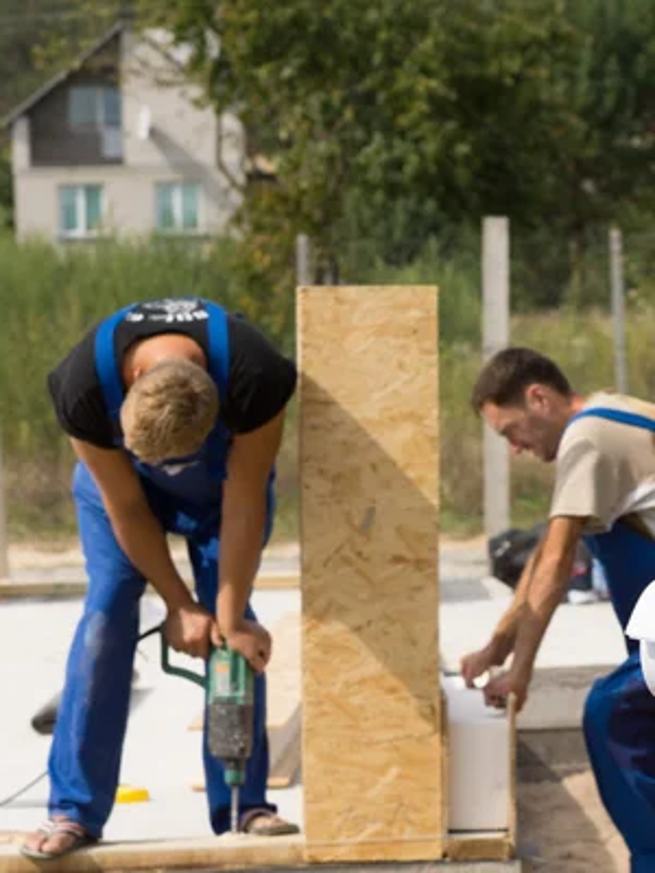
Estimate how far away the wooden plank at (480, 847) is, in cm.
1081.4
